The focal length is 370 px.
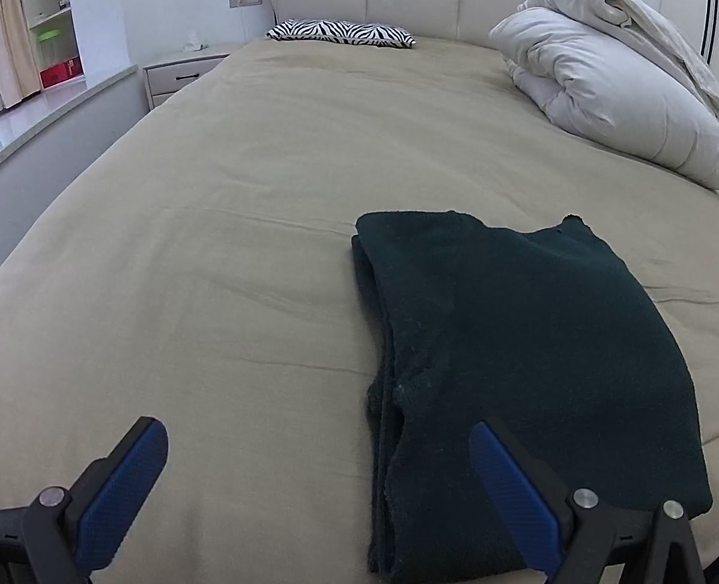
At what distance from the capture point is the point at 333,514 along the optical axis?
137mm

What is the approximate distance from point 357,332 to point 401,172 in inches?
8.28

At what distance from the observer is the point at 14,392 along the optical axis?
5.77 inches

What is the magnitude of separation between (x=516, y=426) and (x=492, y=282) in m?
0.099

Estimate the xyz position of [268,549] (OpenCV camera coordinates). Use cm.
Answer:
(-3.5, 10.6, 12.2)

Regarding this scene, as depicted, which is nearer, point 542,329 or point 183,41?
point 542,329

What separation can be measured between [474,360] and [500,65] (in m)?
1.285

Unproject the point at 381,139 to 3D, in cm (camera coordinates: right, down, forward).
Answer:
(3.0, -18.2, 41.7)

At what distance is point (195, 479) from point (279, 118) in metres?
0.449

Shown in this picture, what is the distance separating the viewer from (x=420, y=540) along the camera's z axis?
118mm

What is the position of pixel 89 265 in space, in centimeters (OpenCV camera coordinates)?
(-20.7, -2.3, 22.9)

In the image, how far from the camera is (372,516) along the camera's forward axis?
13.7 centimetres

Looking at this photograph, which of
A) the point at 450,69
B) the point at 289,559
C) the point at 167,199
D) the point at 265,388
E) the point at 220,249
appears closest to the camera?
the point at 289,559

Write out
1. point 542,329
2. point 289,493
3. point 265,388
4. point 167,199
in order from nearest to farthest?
point 289,493, point 265,388, point 542,329, point 167,199

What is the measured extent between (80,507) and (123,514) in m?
0.016

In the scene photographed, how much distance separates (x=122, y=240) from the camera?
252 millimetres

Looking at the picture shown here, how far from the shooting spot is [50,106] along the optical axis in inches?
33.95

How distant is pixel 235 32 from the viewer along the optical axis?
141.8 cm

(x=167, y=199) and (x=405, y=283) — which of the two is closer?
(x=405, y=283)

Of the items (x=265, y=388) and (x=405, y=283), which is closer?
(x=265, y=388)

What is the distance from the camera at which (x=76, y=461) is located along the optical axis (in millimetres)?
130

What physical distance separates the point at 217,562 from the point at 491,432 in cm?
12.1

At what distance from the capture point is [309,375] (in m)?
0.185
